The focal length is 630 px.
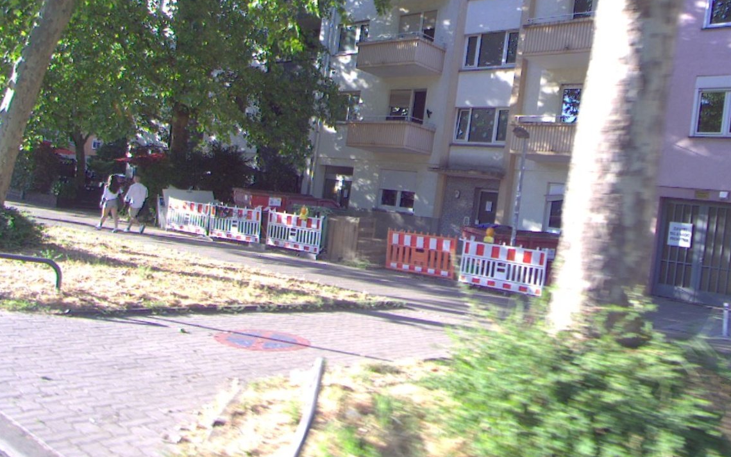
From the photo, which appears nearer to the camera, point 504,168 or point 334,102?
point 504,168

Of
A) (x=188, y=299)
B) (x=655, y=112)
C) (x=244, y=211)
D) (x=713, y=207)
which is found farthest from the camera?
(x=244, y=211)

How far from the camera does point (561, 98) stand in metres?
18.6

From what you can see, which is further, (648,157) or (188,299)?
(188,299)

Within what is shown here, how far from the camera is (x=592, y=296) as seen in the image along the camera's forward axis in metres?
3.52

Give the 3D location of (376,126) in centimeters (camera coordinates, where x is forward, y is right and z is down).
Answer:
(2217, 40, -343)

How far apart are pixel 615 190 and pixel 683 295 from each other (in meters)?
14.1

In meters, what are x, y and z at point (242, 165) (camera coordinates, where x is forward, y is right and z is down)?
(24.77, -4.56, -2.30)

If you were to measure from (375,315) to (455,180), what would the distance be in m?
12.2

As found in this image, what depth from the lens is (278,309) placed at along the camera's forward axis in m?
8.81

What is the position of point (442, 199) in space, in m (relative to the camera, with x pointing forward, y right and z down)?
(21.27, 2.61, -0.97)

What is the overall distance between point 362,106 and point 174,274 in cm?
1572

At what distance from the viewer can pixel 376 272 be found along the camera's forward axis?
1588cm

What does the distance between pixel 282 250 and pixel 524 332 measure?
10547mm

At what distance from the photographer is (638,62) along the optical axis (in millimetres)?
3401

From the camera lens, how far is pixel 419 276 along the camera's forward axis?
15495mm

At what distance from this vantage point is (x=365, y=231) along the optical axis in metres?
16.8

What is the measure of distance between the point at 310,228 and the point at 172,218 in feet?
19.8

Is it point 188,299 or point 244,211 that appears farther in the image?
point 244,211

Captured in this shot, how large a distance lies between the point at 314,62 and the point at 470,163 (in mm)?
6979

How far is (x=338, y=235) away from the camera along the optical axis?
20.1 meters

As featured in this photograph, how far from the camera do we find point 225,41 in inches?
742

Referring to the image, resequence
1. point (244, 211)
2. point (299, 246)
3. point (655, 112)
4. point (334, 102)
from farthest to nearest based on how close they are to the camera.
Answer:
1. point (334, 102)
2. point (244, 211)
3. point (299, 246)
4. point (655, 112)
